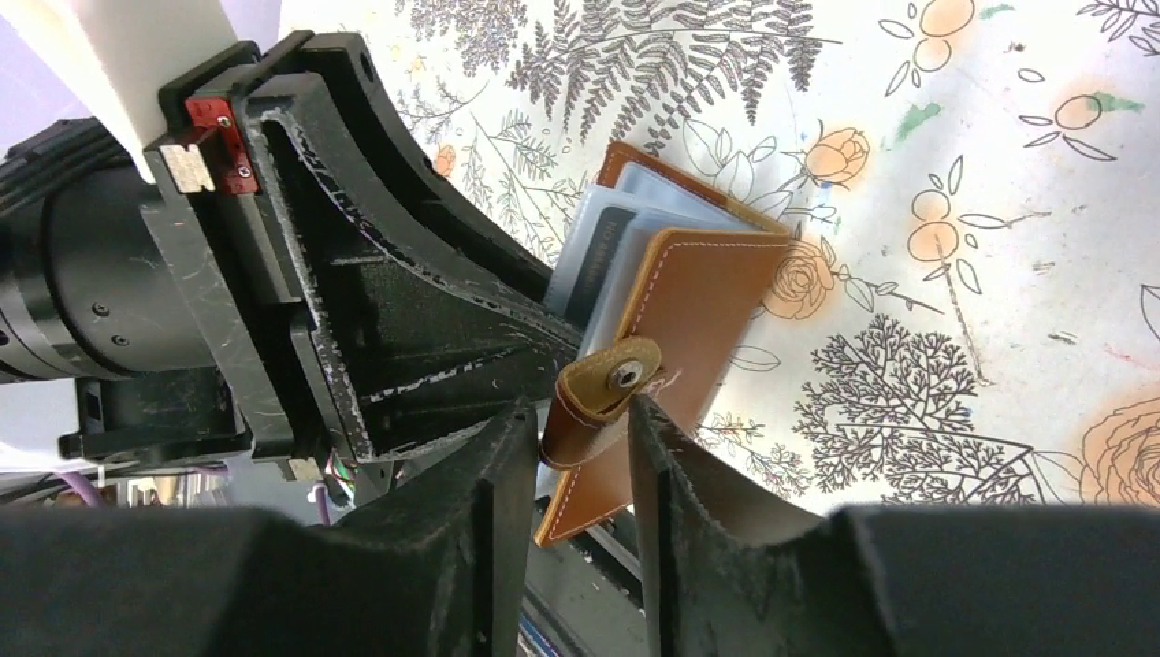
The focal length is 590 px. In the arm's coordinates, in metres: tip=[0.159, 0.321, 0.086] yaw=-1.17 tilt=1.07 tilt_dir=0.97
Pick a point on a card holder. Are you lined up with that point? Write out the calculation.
Card holder: at (706, 267)
Spot straight below the gripper: (698, 388)
Offset right in the image: about 0.017 m
Offset up in the image: about 0.035 m
Image right, in the arm's axes = (cos(yaw), sin(yaw)) = (cos(-1.17), sin(-1.17)) = (0.390, -0.921)
Image up, in the arm's axes = (-sin(yaw), cos(yaw)) = (0.921, 0.390)
Move = offset right * image right + offset up * image up = 0.017 * (0.390, -0.921) + 0.035 * (0.921, 0.390) = (0.039, -0.002) m
Goal = tip + move = (0.159, 0.321) + (0.039, -0.002) = (0.198, 0.319) m
Distance to move = sqrt(0.039^2 + (-0.002)^2) = 0.039 m
Lined up (within 0.02 m)? 0.039 >= 0.02, so no
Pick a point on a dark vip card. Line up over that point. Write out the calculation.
Dark vip card: at (614, 219)
Spot straight below the gripper: (698, 388)
Offset right in the image: about -0.005 m
Offset up in the image: about 0.049 m
Image right, in the arm's axes = (cos(yaw), sin(yaw)) = (cos(-1.17), sin(-1.17)) = (0.390, -0.921)
Image up, in the arm's axes = (-sin(yaw), cos(yaw)) = (0.921, 0.390)
Move = offset right * image right + offset up * image up = -0.005 * (0.390, -0.921) + 0.049 * (0.921, 0.390) = (0.043, 0.024) m
Goal = tip + move = (0.159, 0.321) + (0.043, 0.024) = (0.202, 0.345) m
Distance to move = sqrt(0.043^2 + 0.024^2) = 0.049 m
Already lined up (within 0.02 m)? 0.049 >= 0.02, so no
